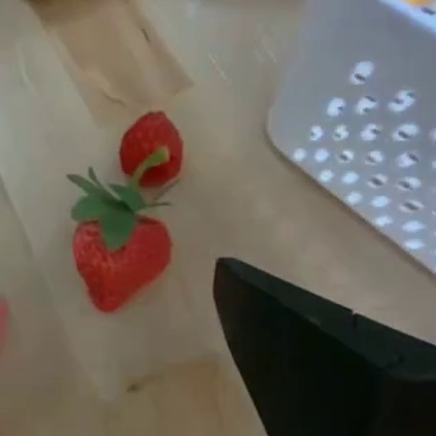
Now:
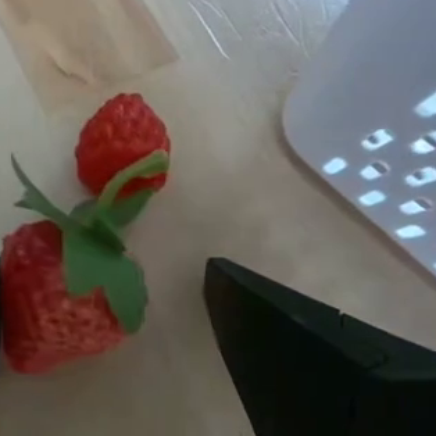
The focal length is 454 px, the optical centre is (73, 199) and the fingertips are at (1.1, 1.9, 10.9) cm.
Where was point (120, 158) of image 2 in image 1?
[147, 153]
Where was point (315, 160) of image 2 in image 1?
[289, 151]
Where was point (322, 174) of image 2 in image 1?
[295, 161]
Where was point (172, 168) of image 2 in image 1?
[188, 161]
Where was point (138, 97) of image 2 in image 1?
[161, 113]
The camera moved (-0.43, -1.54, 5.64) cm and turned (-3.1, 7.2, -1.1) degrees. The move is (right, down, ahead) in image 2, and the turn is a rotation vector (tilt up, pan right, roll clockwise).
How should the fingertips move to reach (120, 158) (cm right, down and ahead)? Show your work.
In image 1: (147, 153)
Lens distortion: small
With the camera's turn undone = (147, 153) rotated by (3.1, -7.2, 1.1) degrees = (91, 130)
Parallax in x = 91 − 120 = -29 px
Pixels from centre = 91 − 73 = 18 px
Depth = (focal length × move right − pixels from centre × move ahead) / parallax = (454 × (-0.43) − 18 × 5.64) / (-29) = (-195.22 − 101.52) / (-29) = -296.74 / (-29) = 10.2 cm
Right of the camera = (x − centre x) × depth / focal length = (120 − 73) × 10.2 / 454 = 1.1 cm
Down from the camera = (y − centre y) × depth / focal length = (158 − 199) × 10.2 / 454 = -0.9 cm
From the fingertips = (right, down, depth) − fingertips = (1.1, -0.9, 10.2) − (1.1, 1.9, 10.9) = (0.0, -2.8, -0.7) cm
Between the fingers? no
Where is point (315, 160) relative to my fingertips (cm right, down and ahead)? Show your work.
In image 1: (289, 151)
Lens distortion: small
With the camera's turn undone = (289, 151) rotated by (3.1, -7.2, 1.1) degrees = (225, 132)
Parallax in x = 225 − 315 = -90 px
Pixels from centre = 225 − 73 = 152 px
Depth = (focal length × move right − pixels from centre × move ahead) / parallax = (454 × (-0.43) − 152 × 5.64) / (-90) = (-195.22 − 857.28) / (-90) = -1052.5 / (-90) = 11.7 cm
Right of the camera = (x − centre x) × depth / focal length = (315 − 73) × 11.7 / 454 = 6.2 cm
Down from the camera = (y − centre y) × depth / focal length = (160 − 199) × 11.7 / 454 = -1.0 cm
From the fingertips = (right, down, depth) − fingertips = (6.2, -1.0, 11.7) − (1.1, 1.9, 10.9) = (5.1, -2.9, 0.8) cm
Between the fingers? no
